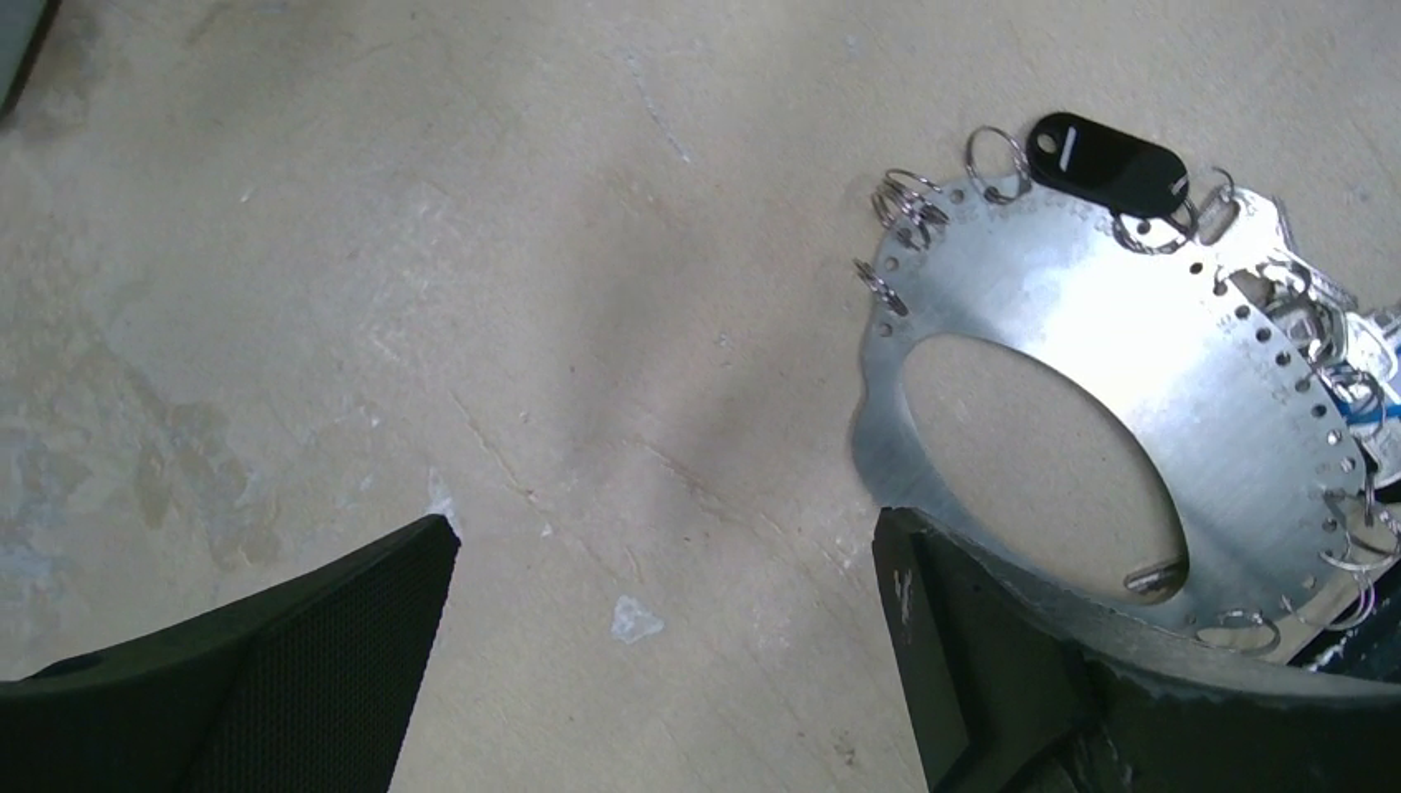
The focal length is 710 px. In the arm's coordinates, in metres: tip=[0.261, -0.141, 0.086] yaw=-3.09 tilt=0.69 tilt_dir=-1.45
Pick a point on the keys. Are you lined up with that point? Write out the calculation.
Keys: at (1339, 331)
Where the gripper would land if lowered straight down: (698, 442)
Offset right in the image: about 0.194 m
Offset up in the image: about 0.037 m
Image right, in the arm's axes = (cos(yaw), sin(yaw)) = (cos(-3.09), sin(-3.09)) = (-0.999, -0.052)
Image up, in the arm's axes = (-sin(yaw), cos(yaw)) = (0.052, -0.999)
Move = offset right * image right + offset up * image up = 0.194 * (-0.999, -0.052) + 0.037 * (0.052, -0.999) = (-0.192, -0.047) m
Goal = tip + move = (0.261, -0.141) + (-0.192, -0.047) = (0.069, -0.188) m
Distance to move = sqrt((-0.192)^2 + (-0.047)^2) = 0.198 m
Lined up (within 0.02 m)? 0.198 >= 0.02, so no
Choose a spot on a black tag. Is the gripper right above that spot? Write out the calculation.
Black tag: at (1106, 161)
Where the gripper would land if lowered straight down: (698, 442)
Offset right in the image: about 0.118 m
Offset up in the image: about 0.085 m
Image right, in the arm's axes = (cos(yaw), sin(yaw)) = (cos(-3.09), sin(-3.09)) = (-0.999, -0.052)
Image up, in the arm's axes = (-sin(yaw), cos(yaw)) = (0.052, -0.999)
Move = offset right * image right + offset up * image up = 0.118 * (-0.999, -0.052) + 0.085 * (0.052, -0.999) = (-0.113, -0.091) m
Goal = tip + move = (0.261, -0.141) + (-0.113, -0.091) = (0.148, -0.232) m
Distance to move = sqrt((-0.113)^2 + (-0.091)^2) = 0.145 m
Lined up (within 0.02 m)? 0.145 >= 0.02, so no
